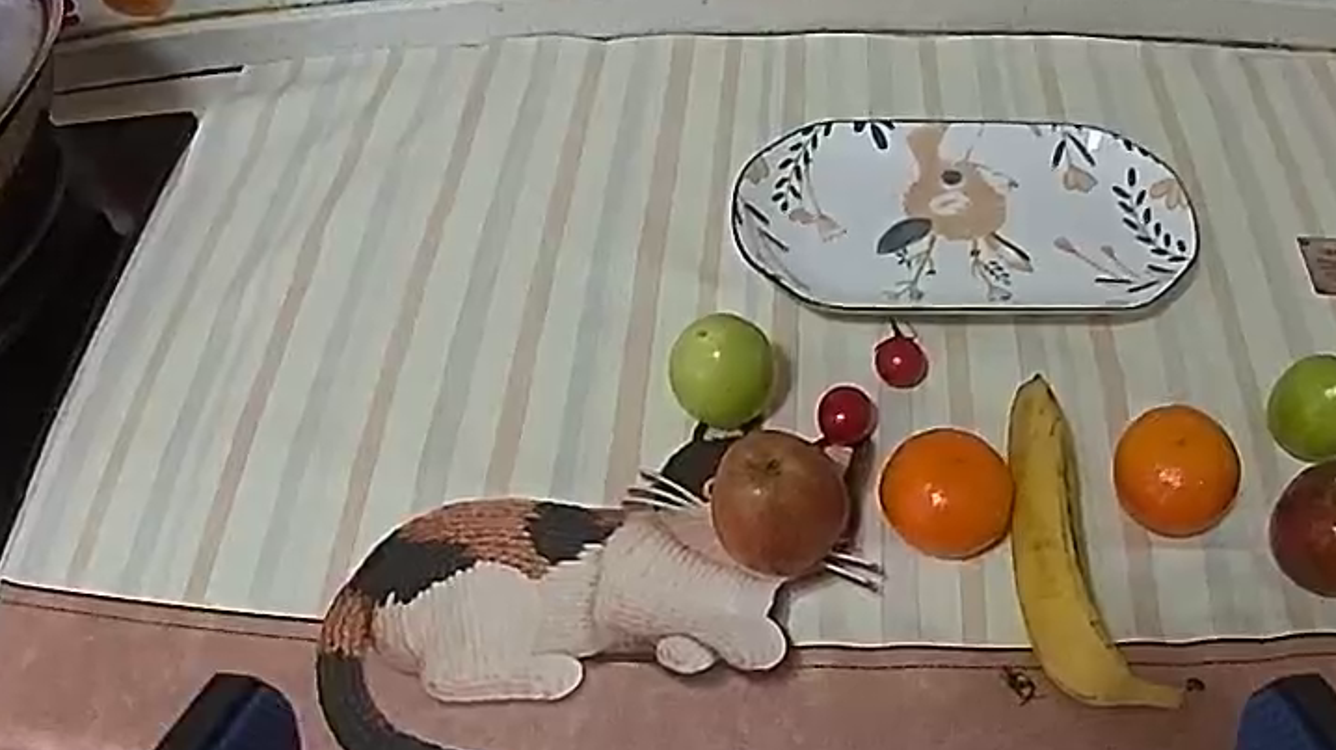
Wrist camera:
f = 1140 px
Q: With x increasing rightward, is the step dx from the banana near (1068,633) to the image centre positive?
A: no
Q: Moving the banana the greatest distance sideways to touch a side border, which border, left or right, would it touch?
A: left
